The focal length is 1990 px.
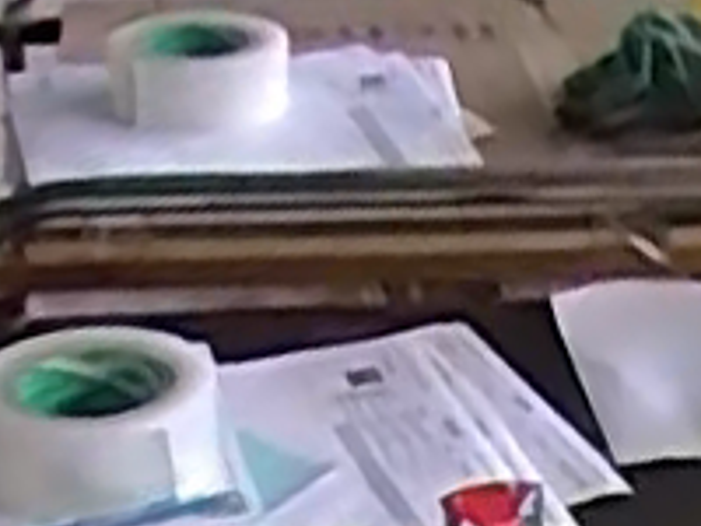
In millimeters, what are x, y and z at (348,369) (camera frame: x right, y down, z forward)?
(-1, 58, 1082)

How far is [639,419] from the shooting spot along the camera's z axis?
107.9cm

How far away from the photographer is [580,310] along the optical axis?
116.8cm

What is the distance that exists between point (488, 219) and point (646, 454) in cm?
22.6

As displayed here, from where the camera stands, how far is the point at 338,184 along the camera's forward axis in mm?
1215

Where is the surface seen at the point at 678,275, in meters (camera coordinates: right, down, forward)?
(0.201, 0.008, 1.231)

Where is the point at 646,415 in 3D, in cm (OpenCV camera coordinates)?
(16.0, 8.3, 108.0)

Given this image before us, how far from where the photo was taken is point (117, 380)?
3.405 feet

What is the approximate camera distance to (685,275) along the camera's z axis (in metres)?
1.229

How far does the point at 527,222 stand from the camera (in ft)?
4.007

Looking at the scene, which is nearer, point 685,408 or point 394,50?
point 685,408

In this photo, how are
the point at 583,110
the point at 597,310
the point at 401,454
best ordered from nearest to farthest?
the point at 401,454 < the point at 597,310 < the point at 583,110

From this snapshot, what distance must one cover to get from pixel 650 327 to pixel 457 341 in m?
0.110

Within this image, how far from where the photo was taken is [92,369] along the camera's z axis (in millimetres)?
1041

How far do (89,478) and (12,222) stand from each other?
0.670ft

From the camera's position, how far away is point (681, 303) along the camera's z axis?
1199mm

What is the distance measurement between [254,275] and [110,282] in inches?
3.55

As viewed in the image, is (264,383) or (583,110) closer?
(264,383)

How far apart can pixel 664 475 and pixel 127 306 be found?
0.393 metres

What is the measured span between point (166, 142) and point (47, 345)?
0.985 ft

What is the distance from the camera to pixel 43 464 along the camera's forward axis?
994 millimetres

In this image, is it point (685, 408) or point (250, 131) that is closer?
point (685, 408)

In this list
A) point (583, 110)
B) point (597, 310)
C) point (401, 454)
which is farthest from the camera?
point (583, 110)
